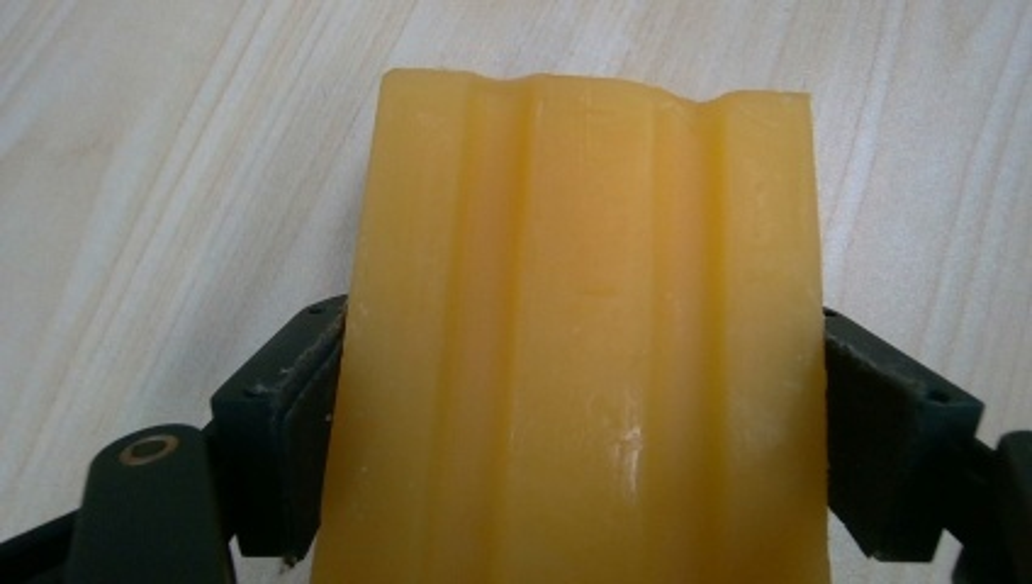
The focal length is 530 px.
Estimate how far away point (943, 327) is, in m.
0.109
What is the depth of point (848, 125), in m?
0.118
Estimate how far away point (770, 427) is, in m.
0.067
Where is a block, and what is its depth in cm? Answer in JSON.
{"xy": [585, 354], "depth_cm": 6.8}
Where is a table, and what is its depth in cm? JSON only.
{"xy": [147, 183], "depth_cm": 11.8}
